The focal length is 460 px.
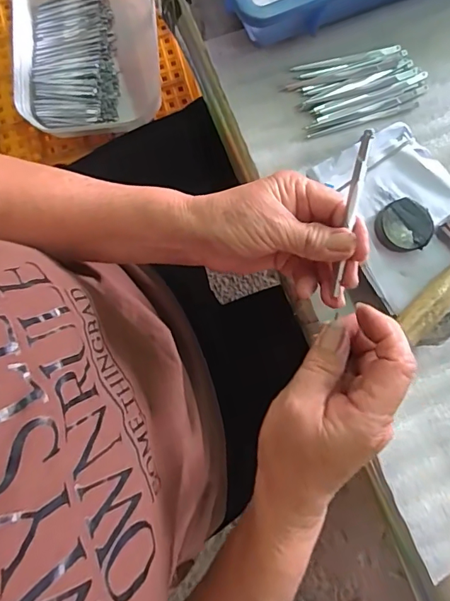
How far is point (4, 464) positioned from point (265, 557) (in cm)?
15.1

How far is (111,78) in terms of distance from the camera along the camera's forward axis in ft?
2.231

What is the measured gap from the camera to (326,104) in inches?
15.54

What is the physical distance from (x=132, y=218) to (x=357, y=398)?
172 millimetres

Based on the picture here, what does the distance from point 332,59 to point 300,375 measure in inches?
11.60

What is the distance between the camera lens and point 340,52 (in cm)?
39.2

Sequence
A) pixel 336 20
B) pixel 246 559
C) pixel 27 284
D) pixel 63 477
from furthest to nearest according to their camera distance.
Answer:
pixel 336 20, pixel 246 559, pixel 27 284, pixel 63 477

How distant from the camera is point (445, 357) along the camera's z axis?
409mm

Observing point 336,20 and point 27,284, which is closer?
point 27,284

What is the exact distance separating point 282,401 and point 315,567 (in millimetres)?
855

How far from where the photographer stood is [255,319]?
61.9cm

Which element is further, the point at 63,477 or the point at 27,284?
the point at 27,284

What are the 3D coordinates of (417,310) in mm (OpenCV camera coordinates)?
(142, -1, 352)

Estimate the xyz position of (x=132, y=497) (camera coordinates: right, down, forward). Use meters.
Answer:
(-0.048, 0.093, 0.273)

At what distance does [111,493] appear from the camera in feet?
0.857

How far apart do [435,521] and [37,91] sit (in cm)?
71.6

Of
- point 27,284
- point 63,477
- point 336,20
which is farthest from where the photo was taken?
point 336,20

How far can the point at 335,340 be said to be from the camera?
28.5 cm

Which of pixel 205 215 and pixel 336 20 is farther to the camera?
pixel 336 20

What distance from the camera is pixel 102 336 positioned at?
0.312 m

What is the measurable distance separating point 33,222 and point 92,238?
0.135ft

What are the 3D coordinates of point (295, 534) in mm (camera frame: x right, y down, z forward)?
(39, 116, 290)

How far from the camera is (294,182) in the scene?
0.291 meters
